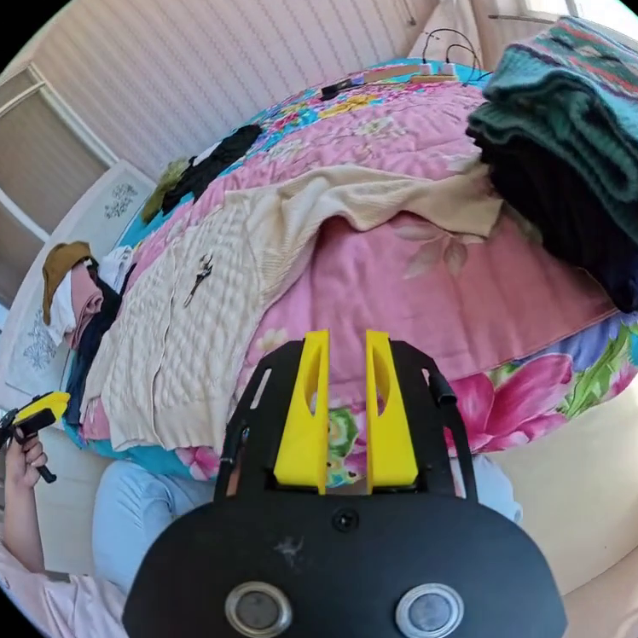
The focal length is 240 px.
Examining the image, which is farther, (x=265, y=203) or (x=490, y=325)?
(x=265, y=203)

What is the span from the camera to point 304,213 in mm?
423

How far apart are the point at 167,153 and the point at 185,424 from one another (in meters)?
2.553

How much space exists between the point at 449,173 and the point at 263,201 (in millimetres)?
431

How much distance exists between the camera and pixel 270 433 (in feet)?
0.229

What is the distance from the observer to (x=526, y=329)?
8.06 inches

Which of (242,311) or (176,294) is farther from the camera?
(176,294)

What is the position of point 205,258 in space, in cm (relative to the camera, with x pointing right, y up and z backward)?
(-29.9, 15.9, -59.5)

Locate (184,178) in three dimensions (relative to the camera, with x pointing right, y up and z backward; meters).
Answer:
(-0.877, 0.897, -1.287)

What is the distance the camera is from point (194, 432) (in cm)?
38.1

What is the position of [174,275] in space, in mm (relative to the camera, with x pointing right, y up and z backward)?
(-444, 137, -668)

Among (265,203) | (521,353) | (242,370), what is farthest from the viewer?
(265,203)

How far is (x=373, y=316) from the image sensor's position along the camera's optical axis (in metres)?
0.299

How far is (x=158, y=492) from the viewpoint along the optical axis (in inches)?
20.22

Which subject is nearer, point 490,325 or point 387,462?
point 387,462

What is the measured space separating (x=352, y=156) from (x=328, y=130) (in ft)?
0.975

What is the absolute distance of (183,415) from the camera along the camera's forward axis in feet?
1.310

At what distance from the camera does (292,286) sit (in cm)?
38.1

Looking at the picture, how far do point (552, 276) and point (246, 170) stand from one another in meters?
0.965

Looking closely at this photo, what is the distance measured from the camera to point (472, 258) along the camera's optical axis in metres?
0.270

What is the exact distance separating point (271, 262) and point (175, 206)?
1211mm

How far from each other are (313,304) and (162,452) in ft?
1.820

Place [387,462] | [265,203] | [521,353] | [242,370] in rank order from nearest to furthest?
1. [387,462]
2. [521,353]
3. [242,370]
4. [265,203]
